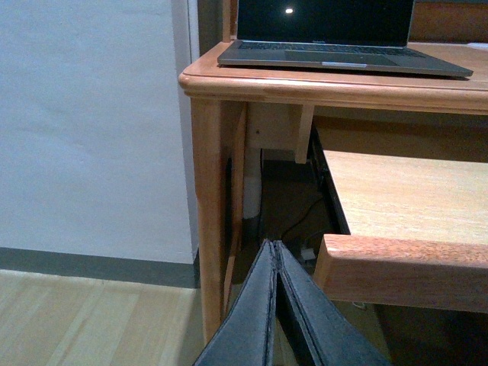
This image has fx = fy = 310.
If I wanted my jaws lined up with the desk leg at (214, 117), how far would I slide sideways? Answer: 43mm to the left
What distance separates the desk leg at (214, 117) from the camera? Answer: ~365mm
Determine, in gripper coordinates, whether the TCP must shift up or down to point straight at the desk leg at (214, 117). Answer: down
